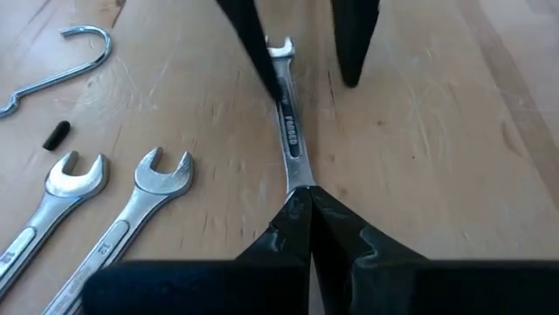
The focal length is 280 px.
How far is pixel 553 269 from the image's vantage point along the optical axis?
0.112 ft

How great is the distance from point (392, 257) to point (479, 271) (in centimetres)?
2.6

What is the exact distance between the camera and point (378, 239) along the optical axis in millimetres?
66

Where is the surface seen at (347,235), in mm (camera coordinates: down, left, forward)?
(20, -17, 69)

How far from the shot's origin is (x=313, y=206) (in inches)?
3.51

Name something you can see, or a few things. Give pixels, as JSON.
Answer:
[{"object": "small black cap", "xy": [56, 134]}]

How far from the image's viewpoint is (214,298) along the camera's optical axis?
3.5 centimetres

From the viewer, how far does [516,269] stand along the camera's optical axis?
0.112ft

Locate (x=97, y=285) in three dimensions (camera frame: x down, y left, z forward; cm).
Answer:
(1.6, 2.2, 3.5)

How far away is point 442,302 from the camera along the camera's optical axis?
34mm

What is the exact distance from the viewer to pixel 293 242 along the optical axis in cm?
6.6

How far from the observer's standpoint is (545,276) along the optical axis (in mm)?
34

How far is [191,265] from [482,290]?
1.40 inches
